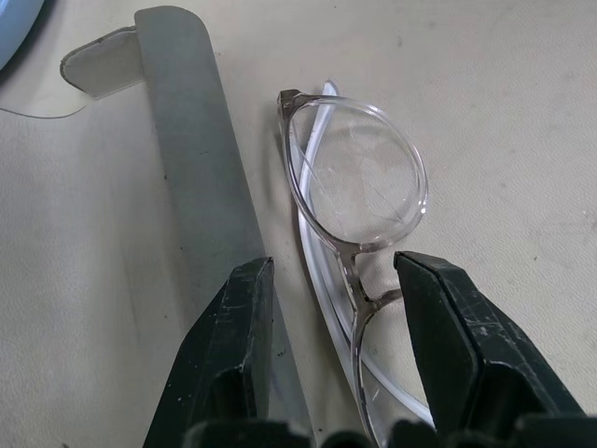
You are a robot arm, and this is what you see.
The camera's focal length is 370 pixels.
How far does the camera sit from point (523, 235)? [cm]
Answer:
Point (523, 235) sits 11.3 cm from the camera.
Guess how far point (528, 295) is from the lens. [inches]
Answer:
From the lens, point (528, 295) is about 4.4 in away.
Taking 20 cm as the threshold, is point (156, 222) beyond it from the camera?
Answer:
no
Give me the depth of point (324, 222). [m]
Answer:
Point (324, 222) is at a depth of 0.125 m.
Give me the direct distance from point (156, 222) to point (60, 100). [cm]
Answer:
The real-world distance between point (156, 222) and point (60, 100) is approximately 7.6 cm.
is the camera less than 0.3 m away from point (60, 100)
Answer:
yes
